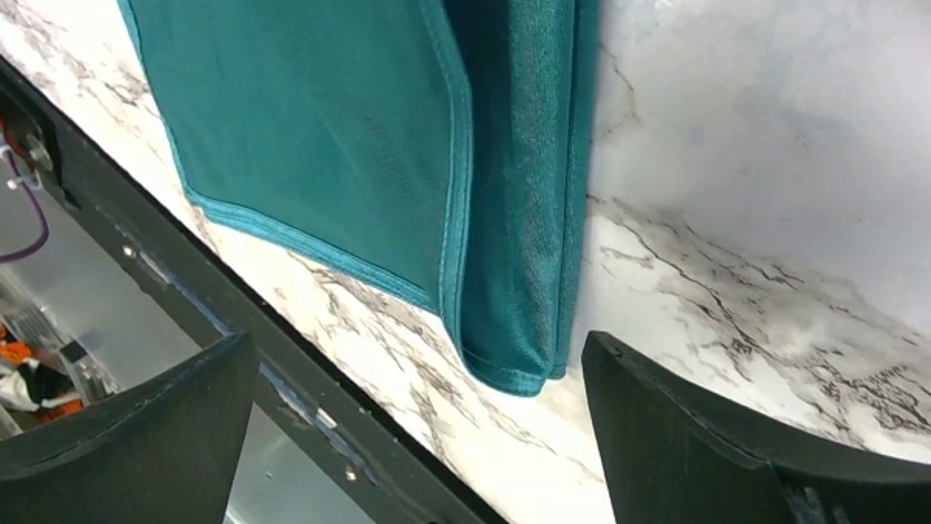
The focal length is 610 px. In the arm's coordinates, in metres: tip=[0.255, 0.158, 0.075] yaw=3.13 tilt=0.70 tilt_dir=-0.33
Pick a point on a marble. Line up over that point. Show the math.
Marble: at (757, 255)
Going straight down, the gripper lands at: (530, 246)
Offset right in the picture: about 0.058 m
Offset up in the picture: about 0.017 m
Picture right, in the arm's axes = (cos(yaw), sin(yaw)) = (cos(3.13), sin(3.13)) = (-1.000, 0.012)
Picture up, in the arm's axes = (-sin(yaw), cos(yaw)) = (-0.012, -1.000)
Move = offset right * picture right + offset up * picture up = 0.058 * (-1.000, 0.012) + 0.017 * (-0.012, -1.000) = (-0.058, -0.016) m
Target = tip + move = (0.255, 0.158) + (-0.058, -0.016) = (0.197, 0.142) m
Length of the move = sqrt((-0.058)^2 + (-0.016)^2) = 0.060 m
Lined up before moving (within 0.02 m)? 0.060 >= 0.02, so no
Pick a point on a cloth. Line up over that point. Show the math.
Cloth: at (370, 62)
Going straight down, the gripper lands at: (530, 246)
Offset right in the picture: about -0.065 m
Offset up in the picture: about 0.040 m
Picture right, in the arm's axes = (cos(yaw), sin(yaw)) = (cos(3.13), sin(3.13)) = (-1.000, 0.012)
Picture up, in the arm's axes = (-sin(yaw), cos(yaw)) = (-0.012, -1.000)
Move = offset right * picture right + offset up * picture up = -0.065 * (-1.000, 0.012) + 0.040 * (-0.012, -1.000) = (0.065, -0.041) m
Target = tip + move = (0.255, 0.158) + (0.065, -0.041) = (0.320, 0.117) m
Length of the move = sqrt(0.065^2 + (-0.041)^2) = 0.077 m
Lined up before moving (within 0.02 m)? 0.077 >= 0.02, so no
